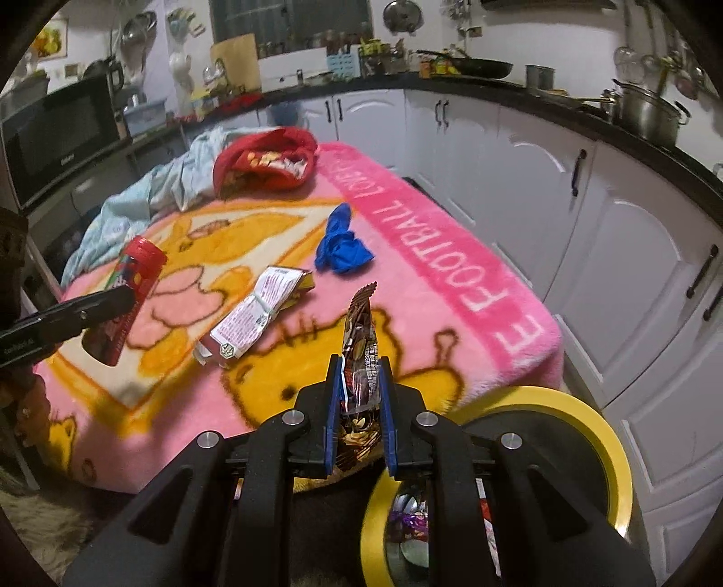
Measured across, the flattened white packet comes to 3.5 centimetres.
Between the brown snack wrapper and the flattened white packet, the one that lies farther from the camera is the flattened white packet.
